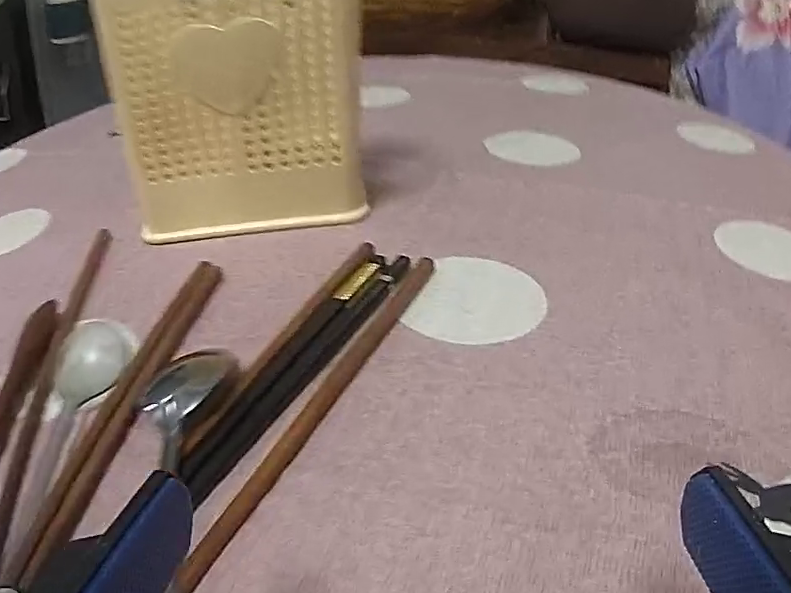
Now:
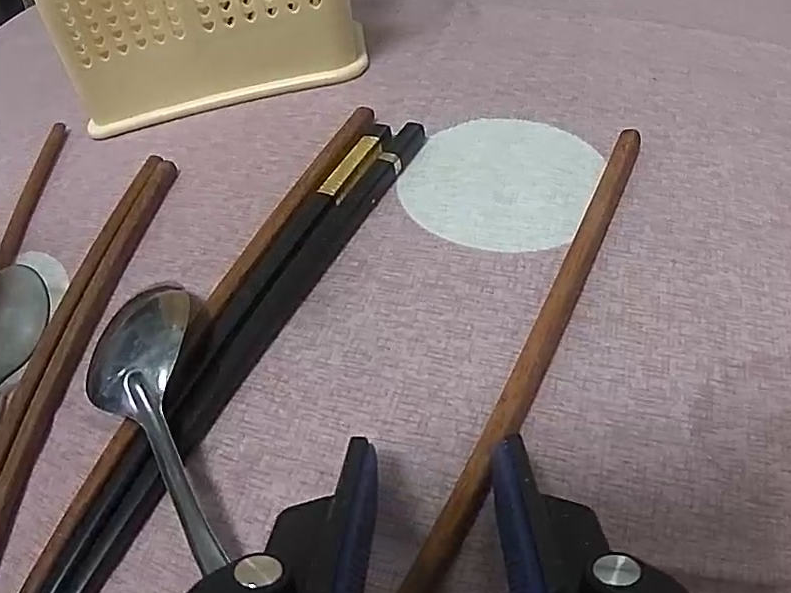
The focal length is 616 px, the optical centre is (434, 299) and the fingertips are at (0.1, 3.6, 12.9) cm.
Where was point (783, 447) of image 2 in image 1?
[655, 463]
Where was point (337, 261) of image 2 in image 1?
[349, 344]
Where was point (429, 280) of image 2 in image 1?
[412, 358]
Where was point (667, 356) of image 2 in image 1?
[573, 408]
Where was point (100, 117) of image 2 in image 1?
[155, 226]
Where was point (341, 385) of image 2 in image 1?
[351, 417]
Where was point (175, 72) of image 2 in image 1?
[222, 199]
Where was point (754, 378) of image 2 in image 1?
[636, 422]
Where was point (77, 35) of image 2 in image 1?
[149, 157]
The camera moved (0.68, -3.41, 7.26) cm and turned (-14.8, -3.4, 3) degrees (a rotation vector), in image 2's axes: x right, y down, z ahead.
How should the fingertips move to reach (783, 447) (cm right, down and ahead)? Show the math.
In image 1: (655, 463)
Lens distortion: significant, but it mostly cancels in the depth
Corrected for the turn = (655, 463) rotated by (14.8, 3.4, -3) degrees = (694, 290)
Parallax in y = 290 - 447 = -157 px
Pixels from centre = 290 - 299 = -9 px
Depth = (focal length × move down - pixels from centre × move ahead) / parallax = (616 × (-3.41) - (-9) × 7.26) / (-157) = (-2100.56 - (-65.34)) / (-157) = -2035.22 / (-157) = 13.0 cm
Right of the camera ≈ 8.6 cm
Down from the camera ≈ 3.6 cm
From the fingertips = (right, down, depth) - fingertips = (8.6, 3.6, 13.0) - (0.1, 3.6, 12.9) = (8.5, 0.0, 0.1) cm
Between the fingers? no
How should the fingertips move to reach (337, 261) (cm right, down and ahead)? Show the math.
In image 1: (349, 344)
Lens distortion: small
Corrected for the turn = (349, 344) rotated by (14.8, 3.4, -3) degrees = (384, 187)
Parallax in y = 187 - 261 = -74 px
Pixels from centre = 187 - 299 = -112 px
Depth = (focal length × move down - pixels from centre × move ahead) / parallax = (616 × (-3.41) - (-112) × 7.26) / (-74) = (-2100.56 - (-813.12)) / (-74) = -1287.44 / (-74) = 17.4 cm
Right of the camera = (x - centre x) × depth / focal length = (337 - 434) × 17.4 / 616 = -2.7 cm
Down from the camera = (y - centre y) × depth / focal length = (261 - 299) × 17.4 / 616 = -1.1 cm
From the fingertips = (right, down, depth) - fingertips = (-2.7, -1.1, 17.4) - (0.1, 3.6, 12.9) = (-2.8, -4.7, 4.5) cm
Between the fingers? no
